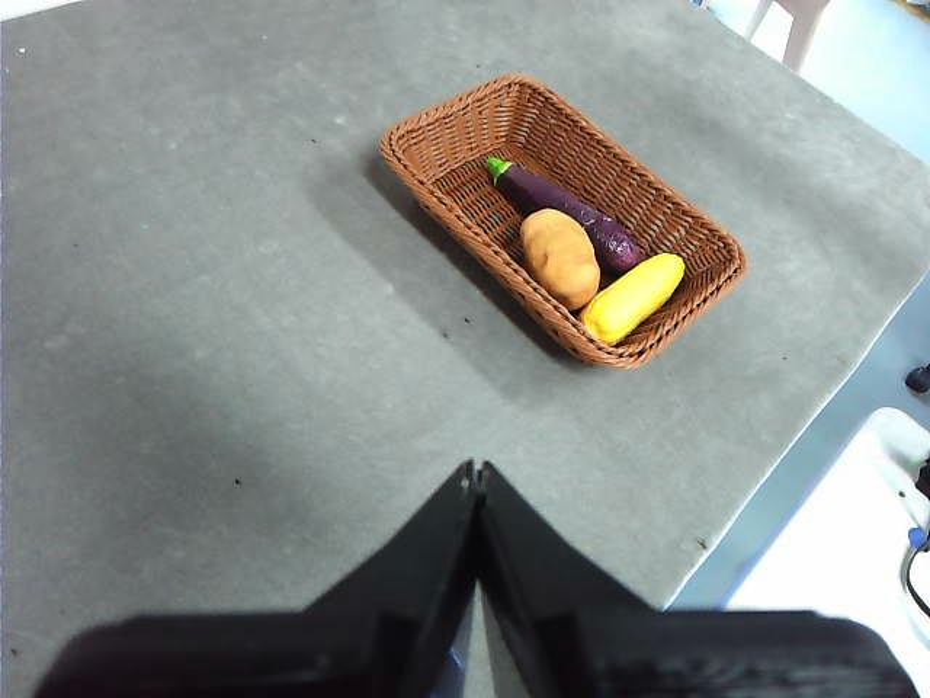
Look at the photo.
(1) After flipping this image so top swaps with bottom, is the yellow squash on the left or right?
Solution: Right.
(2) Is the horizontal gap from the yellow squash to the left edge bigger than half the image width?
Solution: Yes.
